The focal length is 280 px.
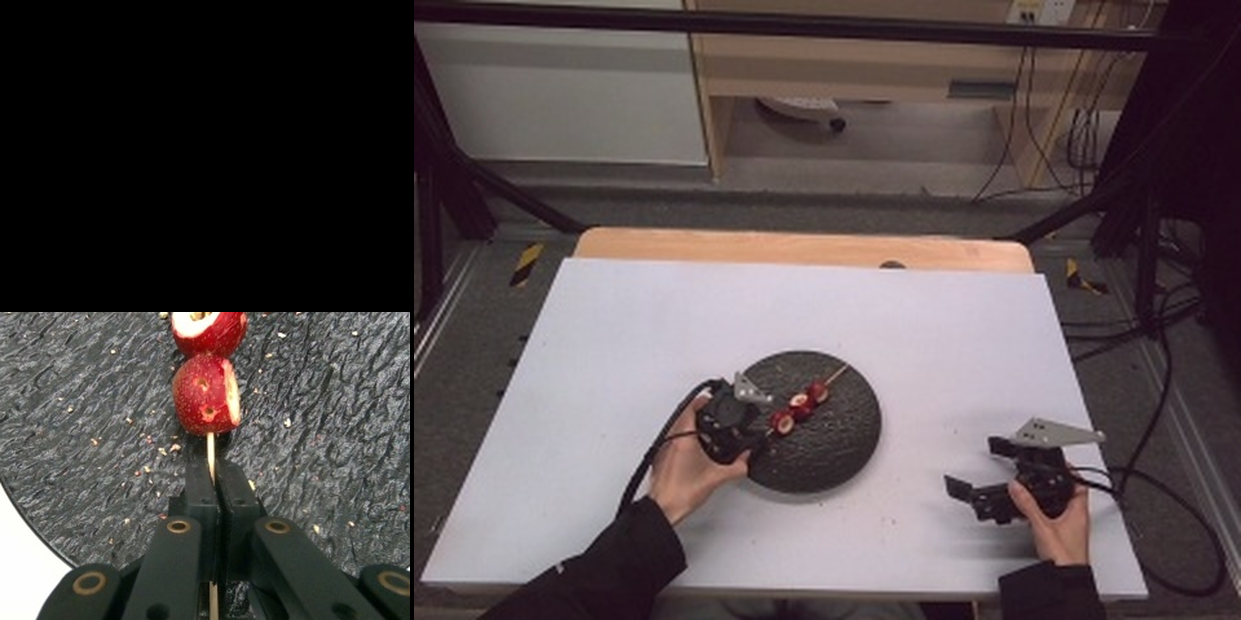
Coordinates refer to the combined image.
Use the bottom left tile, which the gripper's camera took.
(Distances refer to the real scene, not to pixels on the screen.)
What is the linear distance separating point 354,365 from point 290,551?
112 millimetres

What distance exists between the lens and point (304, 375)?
136 millimetres

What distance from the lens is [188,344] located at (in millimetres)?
95

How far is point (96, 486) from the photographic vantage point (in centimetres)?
10.7

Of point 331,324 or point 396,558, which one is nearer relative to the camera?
point 396,558

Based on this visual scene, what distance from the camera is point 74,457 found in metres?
0.11

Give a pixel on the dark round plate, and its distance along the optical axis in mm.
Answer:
(68,440), 110 mm

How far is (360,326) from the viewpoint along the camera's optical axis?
0.466 feet

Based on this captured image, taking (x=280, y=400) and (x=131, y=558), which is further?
(x=280, y=400)

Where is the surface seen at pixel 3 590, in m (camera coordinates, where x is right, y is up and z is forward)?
(-0.083, -0.051, 0.108)

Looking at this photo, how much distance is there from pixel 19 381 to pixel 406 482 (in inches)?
6.41

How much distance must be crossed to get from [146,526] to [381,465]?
9.8 centimetres

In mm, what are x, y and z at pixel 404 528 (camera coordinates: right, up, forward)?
(73, -23, 109)

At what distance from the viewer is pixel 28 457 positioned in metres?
0.10

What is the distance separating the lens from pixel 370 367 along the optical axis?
0.14 m

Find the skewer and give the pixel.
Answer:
[211, 448]

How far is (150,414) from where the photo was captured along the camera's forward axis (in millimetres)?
123
